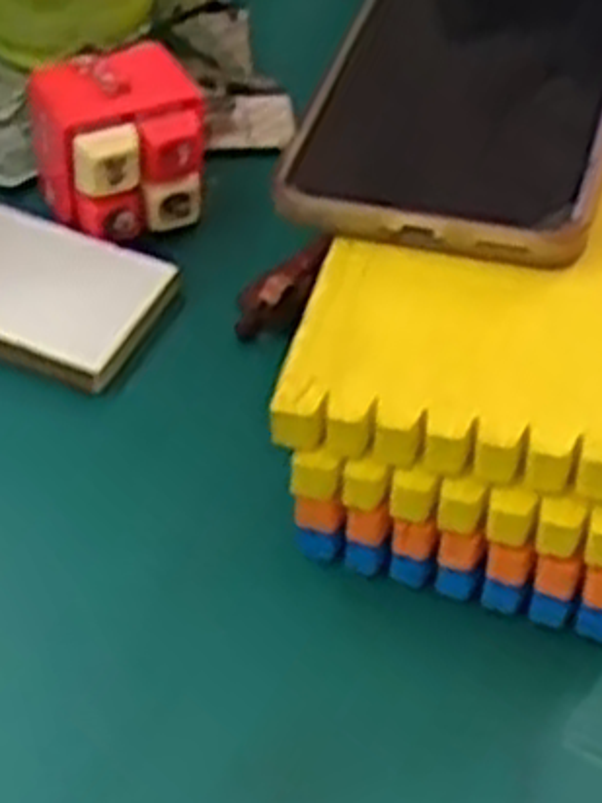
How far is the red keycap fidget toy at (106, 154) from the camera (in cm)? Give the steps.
Edge pixels: (120, 47), (120, 243)
Actual size ≈ 5.9 cm
Size in pixels = 243 - 47 = 196 px
Focal length ≈ 1410 px
Depth = focal length × actual size / size in pixels = 1410 × 5.9 / 196 = 42.4 cm
